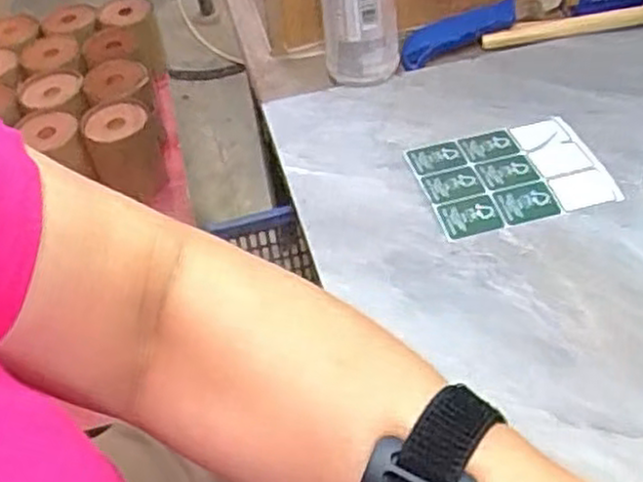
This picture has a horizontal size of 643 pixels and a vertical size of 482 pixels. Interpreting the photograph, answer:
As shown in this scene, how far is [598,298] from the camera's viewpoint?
1.599 ft

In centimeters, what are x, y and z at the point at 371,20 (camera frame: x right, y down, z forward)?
(4.3, -19.1, 61.9)

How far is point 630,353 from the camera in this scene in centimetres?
45.8

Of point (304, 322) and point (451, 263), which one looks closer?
point (304, 322)

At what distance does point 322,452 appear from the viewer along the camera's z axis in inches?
9.92

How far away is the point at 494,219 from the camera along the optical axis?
21.30 inches

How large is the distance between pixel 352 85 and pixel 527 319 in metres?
0.283

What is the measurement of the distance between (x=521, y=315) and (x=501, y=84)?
0.257 metres

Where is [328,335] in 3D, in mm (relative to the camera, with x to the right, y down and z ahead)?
(2, 34, 267)

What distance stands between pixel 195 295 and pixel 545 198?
35.8cm

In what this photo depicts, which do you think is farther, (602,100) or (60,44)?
(60,44)

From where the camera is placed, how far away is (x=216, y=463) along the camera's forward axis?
0.275 m

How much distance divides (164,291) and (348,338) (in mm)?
69

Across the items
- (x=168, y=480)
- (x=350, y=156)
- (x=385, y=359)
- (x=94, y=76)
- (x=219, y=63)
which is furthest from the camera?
(x=219, y=63)

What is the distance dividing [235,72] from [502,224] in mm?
1423

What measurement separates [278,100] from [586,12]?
32.3 cm

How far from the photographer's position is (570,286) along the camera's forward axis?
1.630 feet

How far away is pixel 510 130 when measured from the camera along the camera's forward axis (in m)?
0.600

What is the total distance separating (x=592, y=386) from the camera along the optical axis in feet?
1.463

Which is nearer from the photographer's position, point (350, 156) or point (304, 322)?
point (304, 322)

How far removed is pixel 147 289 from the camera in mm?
264

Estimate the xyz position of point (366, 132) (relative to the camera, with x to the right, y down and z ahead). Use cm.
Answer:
(3.8, -9.4, 61.9)

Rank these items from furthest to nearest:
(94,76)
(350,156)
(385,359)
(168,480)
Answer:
1. (94,76)
2. (350,156)
3. (168,480)
4. (385,359)
